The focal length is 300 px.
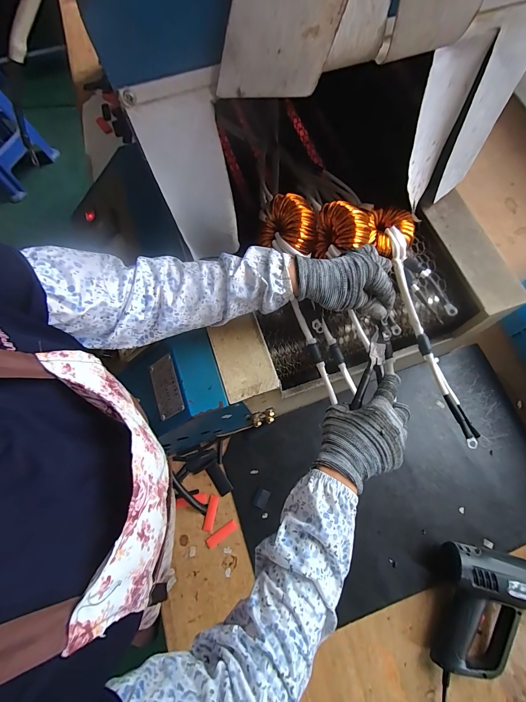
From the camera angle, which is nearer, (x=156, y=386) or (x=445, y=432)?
(x=156, y=386)

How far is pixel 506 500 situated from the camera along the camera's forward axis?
1.739 feet

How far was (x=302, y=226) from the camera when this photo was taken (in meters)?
0.41

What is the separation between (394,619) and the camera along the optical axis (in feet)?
1.59

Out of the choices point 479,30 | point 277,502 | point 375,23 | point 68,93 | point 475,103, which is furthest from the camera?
point 68,93

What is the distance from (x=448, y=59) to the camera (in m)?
0.32

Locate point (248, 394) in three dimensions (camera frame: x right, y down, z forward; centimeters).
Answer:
(-1.8, 5.8, 39.6)

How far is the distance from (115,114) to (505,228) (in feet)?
3.65

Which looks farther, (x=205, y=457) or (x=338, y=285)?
(x=205, y=457)

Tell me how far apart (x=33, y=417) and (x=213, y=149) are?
0.29 meters

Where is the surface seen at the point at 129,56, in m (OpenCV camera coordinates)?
(-0.100, -0.222, 0.248)

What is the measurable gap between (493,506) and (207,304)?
622 mm

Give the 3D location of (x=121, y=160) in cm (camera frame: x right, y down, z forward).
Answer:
(-24.4, -32.9, 56.5)

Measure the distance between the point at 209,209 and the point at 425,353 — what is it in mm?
346

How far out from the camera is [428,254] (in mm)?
481

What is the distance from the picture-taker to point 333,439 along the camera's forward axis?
0.33m

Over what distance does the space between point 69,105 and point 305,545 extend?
8.785ft

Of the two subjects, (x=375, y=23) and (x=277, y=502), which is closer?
(x=375, y=23)

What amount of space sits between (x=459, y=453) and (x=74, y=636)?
2.047 feet

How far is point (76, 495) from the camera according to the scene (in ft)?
0.71

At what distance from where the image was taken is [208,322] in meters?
0.38

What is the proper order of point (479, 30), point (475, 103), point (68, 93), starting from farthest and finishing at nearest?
point (68, 93) → point (475, 103) → point (479, 30)

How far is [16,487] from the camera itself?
0.19m
